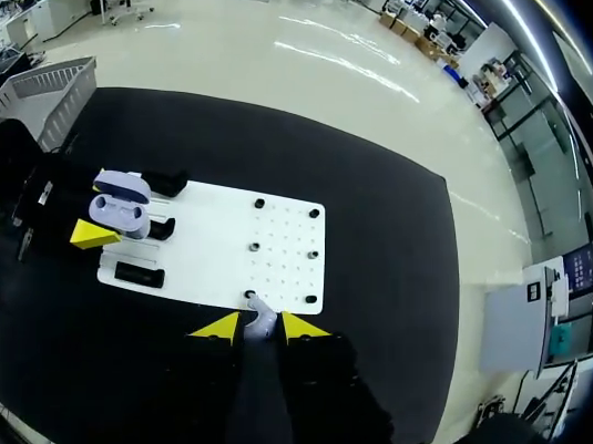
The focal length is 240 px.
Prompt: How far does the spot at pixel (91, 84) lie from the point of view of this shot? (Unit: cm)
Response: 26 cm

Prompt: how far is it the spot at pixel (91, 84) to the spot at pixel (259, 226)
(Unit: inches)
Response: 17 in

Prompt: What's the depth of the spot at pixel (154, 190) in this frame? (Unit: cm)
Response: 25 cm

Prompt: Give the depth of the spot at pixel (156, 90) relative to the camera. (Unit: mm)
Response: 329 mm

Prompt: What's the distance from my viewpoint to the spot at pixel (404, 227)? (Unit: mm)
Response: 415 mm

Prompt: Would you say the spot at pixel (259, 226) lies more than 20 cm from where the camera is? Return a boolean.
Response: true

